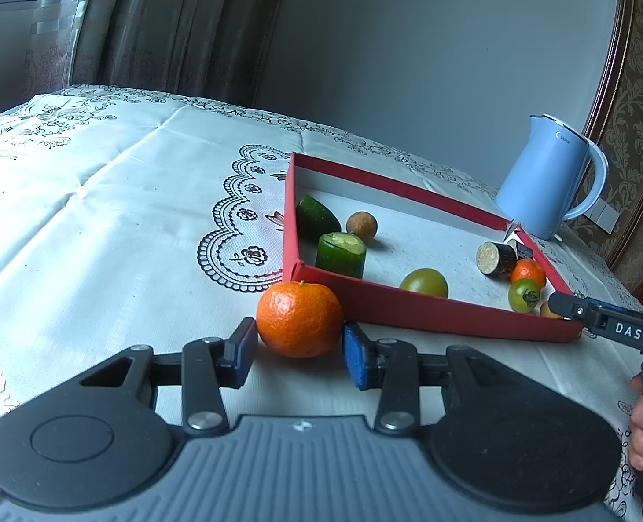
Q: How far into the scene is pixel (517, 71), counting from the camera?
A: 88.9 centimetres
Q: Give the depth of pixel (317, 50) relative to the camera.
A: 105.5 centimetres
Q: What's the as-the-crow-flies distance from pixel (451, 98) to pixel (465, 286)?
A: 102.8 centimetres
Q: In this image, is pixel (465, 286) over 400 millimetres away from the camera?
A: no
